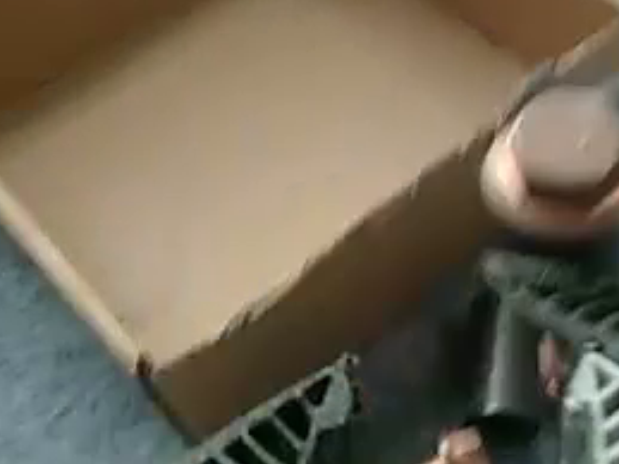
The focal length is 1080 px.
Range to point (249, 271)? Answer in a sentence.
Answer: The range from the camera to point (249, 271) is 28.6 centimeters.
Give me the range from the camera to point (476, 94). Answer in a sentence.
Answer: Point (476, 94) sits 30.4 centimeters from the camera.
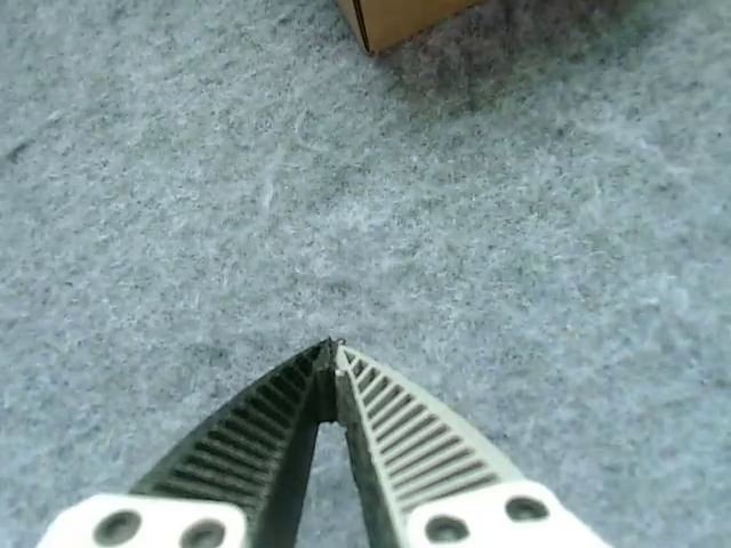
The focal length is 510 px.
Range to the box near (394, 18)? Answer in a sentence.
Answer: The range from the camera to the box near (394, 18) is 14.8 centimeters.
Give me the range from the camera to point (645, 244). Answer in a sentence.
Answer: Point (645, 244) sits 13.7 centimeters from the camera.
